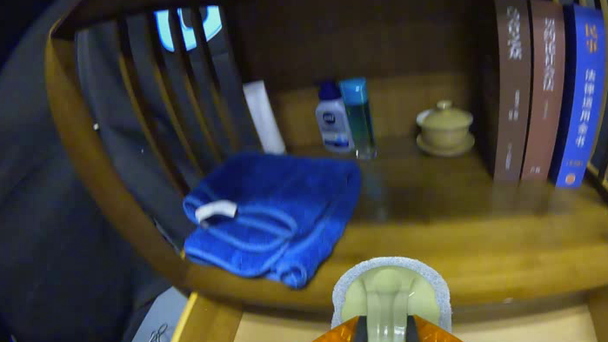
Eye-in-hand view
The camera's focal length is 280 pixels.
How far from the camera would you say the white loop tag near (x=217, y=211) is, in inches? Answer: 11.7 in
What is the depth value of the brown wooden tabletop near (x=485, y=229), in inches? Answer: 9.3 in
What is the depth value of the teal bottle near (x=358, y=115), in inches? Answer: 15.6 in
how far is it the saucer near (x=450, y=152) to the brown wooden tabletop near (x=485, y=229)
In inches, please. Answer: 6.3 in
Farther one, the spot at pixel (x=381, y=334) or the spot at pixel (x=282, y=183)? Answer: the spot at pixel (x=282, y=183)
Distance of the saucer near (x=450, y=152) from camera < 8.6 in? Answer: no
